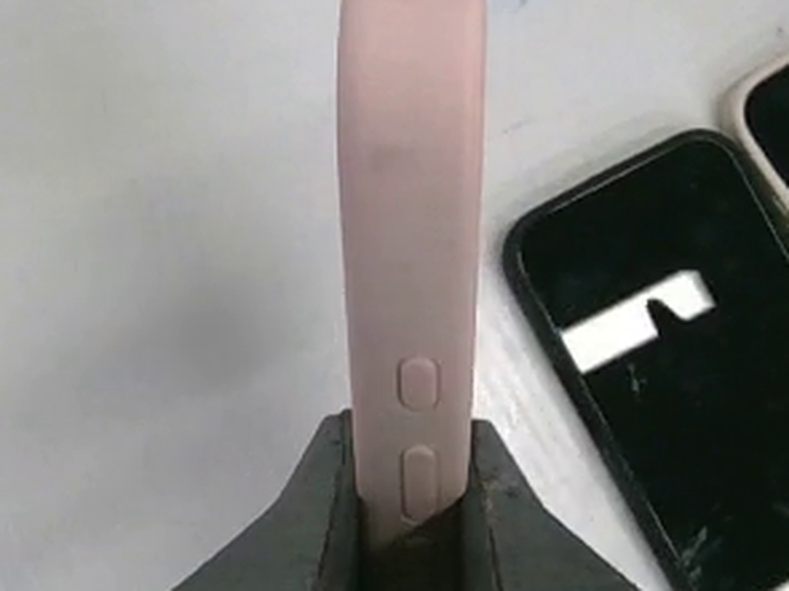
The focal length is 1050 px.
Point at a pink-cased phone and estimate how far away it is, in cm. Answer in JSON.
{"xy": [413, 12], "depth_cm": 8.3}
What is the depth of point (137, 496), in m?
0.277
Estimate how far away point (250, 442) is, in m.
0.281
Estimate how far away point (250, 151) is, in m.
0.288
